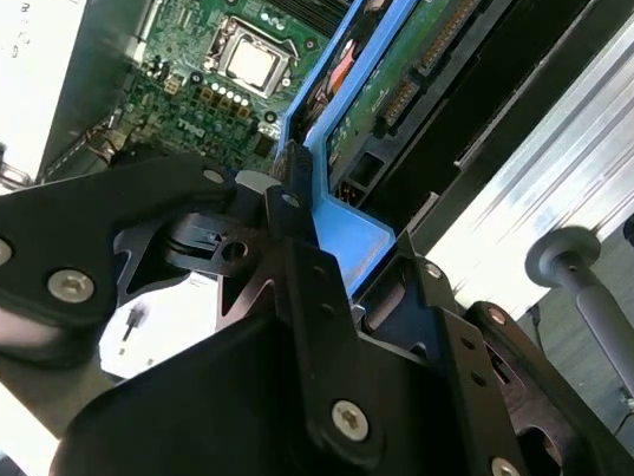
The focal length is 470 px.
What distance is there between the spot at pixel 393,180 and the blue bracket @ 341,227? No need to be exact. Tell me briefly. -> Roughly 2cm.
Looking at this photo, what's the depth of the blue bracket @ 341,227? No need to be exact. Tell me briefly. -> Close to 13cm.
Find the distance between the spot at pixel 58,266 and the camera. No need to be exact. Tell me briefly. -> Around 7cm.
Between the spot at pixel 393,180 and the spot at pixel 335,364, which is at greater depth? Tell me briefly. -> The farther one is the spot at pixel 393,180.
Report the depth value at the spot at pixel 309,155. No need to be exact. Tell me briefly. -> The camera is 16cm from the spot at pixel 309,155.
